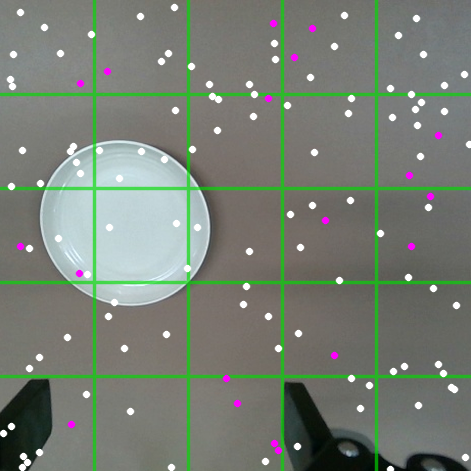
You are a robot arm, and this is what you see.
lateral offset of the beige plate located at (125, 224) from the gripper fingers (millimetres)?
left: 73 millimetres
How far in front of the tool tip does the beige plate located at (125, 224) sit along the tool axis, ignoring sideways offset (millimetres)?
323 millimetres
